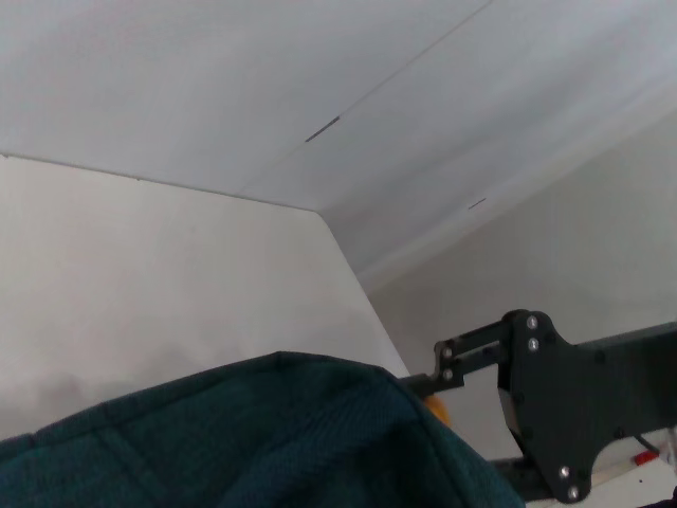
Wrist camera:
Please determine how far apart point (x=106, y=126) and point (x=430, y=138) are. I need it in millimeters. Just the number.
=> 461
Point (x=318, y=181) or point (x=106, y=126): which one is farther away from the camera?
=> point (x=318, y=181)
Give the depth of point (x=647, y=410) relative to the camera. I need it in millimeters. Just the number.
=> 300
Could you figure out which of point (x=474, y=268) and point (x=430, y=138) is farther away?
=> point (x=474, y=268)
distance camera point (x=314, y=207)
I need it in millimeters. Just the number.
=> 850
Can you measure point (x=647, y=410) to point (x=474, y=268)? I need it in millimeters. Just the number.
=> 1245
How far away does point (x=157, y=379) sit from the point where this was shot? I need it in millimeters. Just the number.
=> 449
